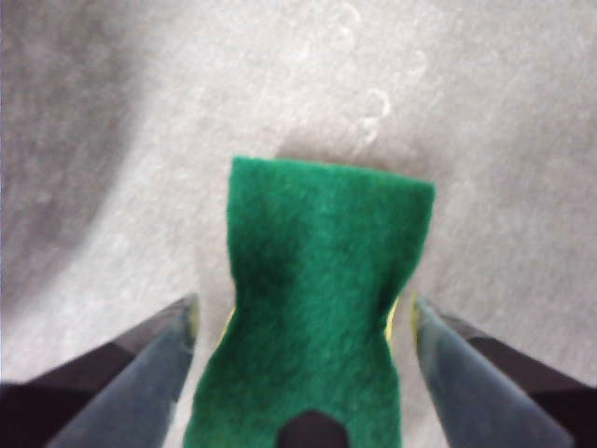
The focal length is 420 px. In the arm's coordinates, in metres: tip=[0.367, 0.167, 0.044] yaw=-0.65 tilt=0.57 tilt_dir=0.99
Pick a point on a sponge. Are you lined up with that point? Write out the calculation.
Sponge: at (326, 238)
Spot straight below the gripper: (305, 304)
Error right in the picture ~ 0.006 m
Error up in the picture ~ 0.020 m
Picture right, in the arm's axes = (cos(yaw), sin(yaw)) = (cos(-0.65), sin(-0.65)) = (0.796, -0.605)
Picture up, in the arm's axes = (-sin(yaw), cos(yaw)) = (0.605, 0.796)
Move = error right * picture right + error up * picture up = 0.006 * (0.796, -0.605) + 0.020 * (0.605, 0.796) = (0.017, 0.012) m
Goal = tip + move = (0.367, 0.167) + (0.017, 0.012) = (0.384, 0.179) m
Length of the move = sqrt(0.017**2 + 0.012**2) = 0.021 m
Lined up (within 0.02 m)? 0.021 >= 0.02, so no
